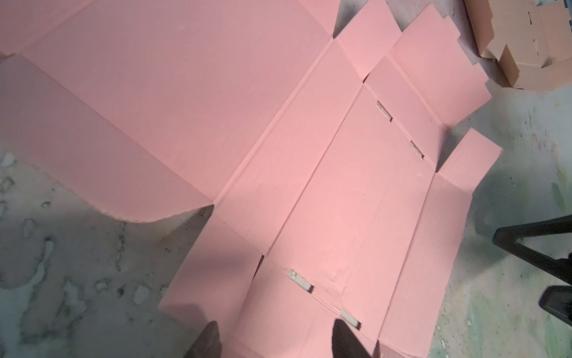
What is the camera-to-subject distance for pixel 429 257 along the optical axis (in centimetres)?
19.2

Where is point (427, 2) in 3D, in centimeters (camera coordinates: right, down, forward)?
(14.5, -16.8, 26.0)

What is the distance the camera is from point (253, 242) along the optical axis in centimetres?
12.6

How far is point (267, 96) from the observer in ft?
0.49

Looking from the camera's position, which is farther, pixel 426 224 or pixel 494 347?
pixel 494 347

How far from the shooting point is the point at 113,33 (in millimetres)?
116

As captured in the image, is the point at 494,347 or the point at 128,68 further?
the point at 494,347

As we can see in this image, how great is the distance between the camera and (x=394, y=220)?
0.18 metres

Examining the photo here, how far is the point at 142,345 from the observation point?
0.313 ft

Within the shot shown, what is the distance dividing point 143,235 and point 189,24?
11.2 centimetres

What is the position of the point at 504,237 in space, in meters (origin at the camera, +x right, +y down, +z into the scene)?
(0.194, 0.050, 0.211)

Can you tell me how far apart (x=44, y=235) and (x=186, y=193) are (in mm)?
58

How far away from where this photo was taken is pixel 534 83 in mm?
361

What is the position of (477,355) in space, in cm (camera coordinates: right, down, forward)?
(17.3, 14.9, 20.4)

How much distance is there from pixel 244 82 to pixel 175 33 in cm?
4.3

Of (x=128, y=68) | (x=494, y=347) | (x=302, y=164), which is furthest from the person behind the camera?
(x=494, y=347)

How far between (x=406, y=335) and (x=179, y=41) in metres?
0.24

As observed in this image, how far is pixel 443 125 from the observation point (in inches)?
9.16

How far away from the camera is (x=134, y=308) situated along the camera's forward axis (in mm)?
97

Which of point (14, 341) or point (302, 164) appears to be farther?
point (302, 164)

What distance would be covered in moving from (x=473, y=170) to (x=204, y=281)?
0.24 meters

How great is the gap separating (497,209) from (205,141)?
310 mm

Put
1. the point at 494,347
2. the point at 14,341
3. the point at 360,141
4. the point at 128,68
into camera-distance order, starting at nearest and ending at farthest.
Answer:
the point at 14,341, the point at 128,68, the point at 360,141, the point at 494,347
